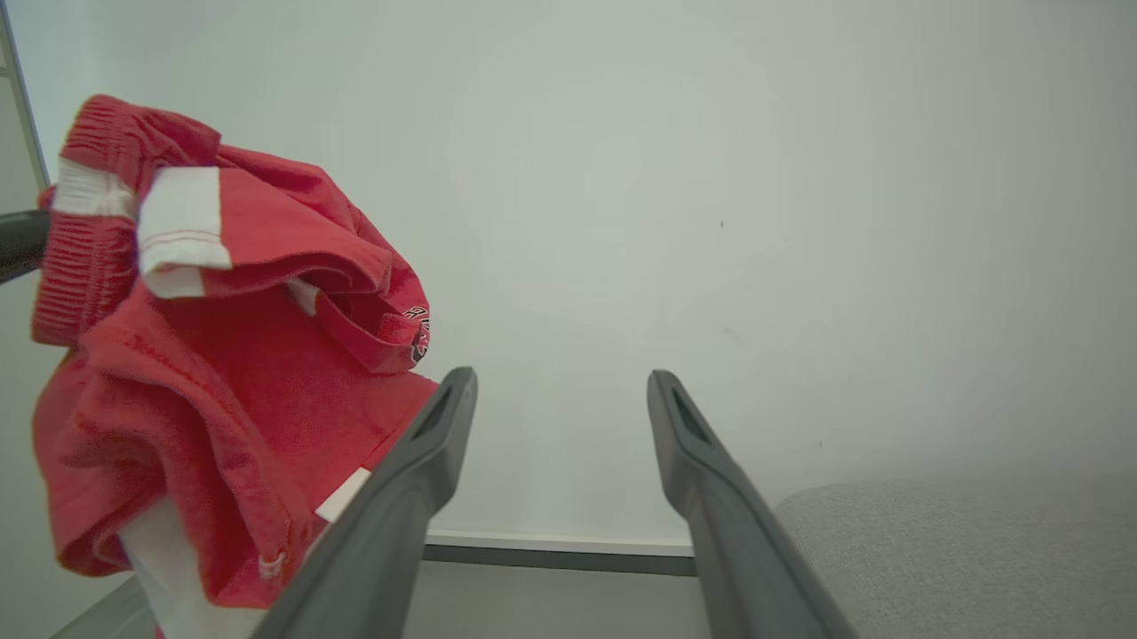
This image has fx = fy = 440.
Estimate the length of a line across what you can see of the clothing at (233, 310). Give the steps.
Physical size ~ 18.0 cm
Endpoints: (168, 577), (271, 155)
Apparent size = sqrt((271 - 168)**2 + (577 - 155)**2) = 434 px
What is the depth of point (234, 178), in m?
0.17
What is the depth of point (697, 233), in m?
0.62
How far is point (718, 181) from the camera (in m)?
0.60
